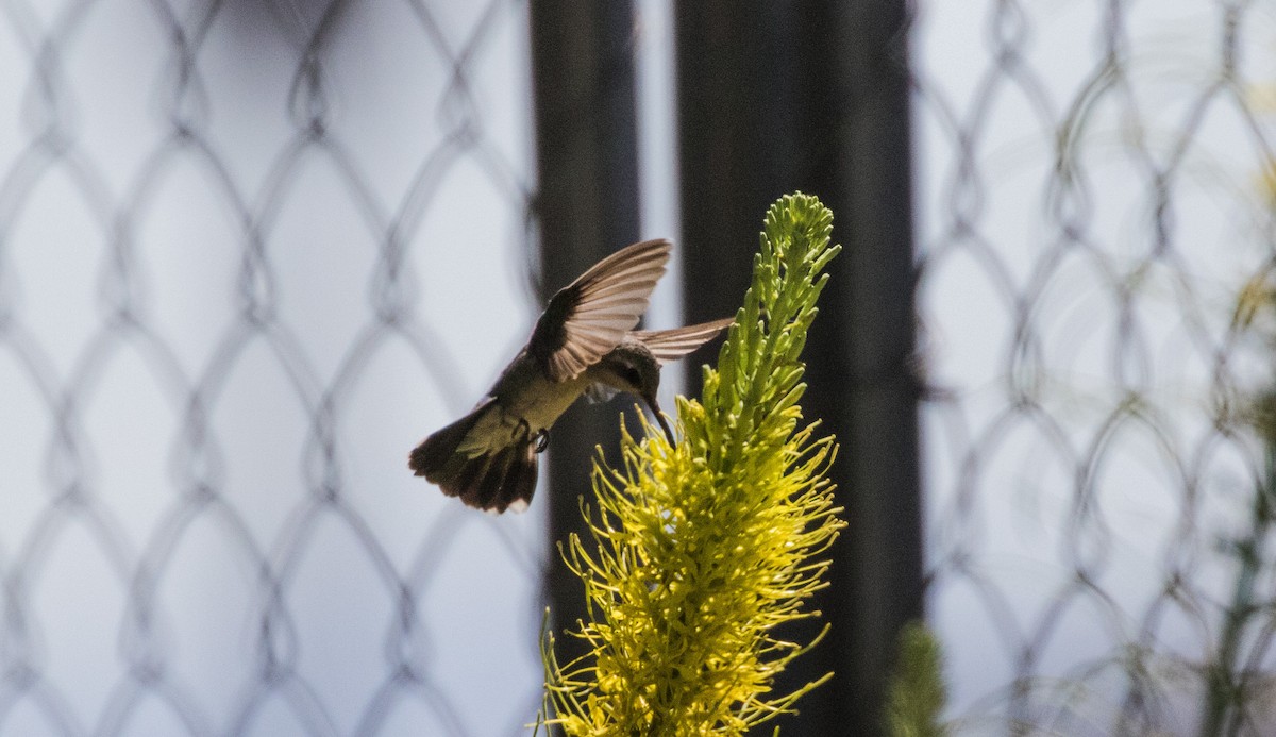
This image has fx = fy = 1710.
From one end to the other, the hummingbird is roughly 108 mm.
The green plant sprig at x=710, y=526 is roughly 69 mm across.
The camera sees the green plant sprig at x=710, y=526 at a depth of 478 mm.
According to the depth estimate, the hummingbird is 526 mm from the camera.
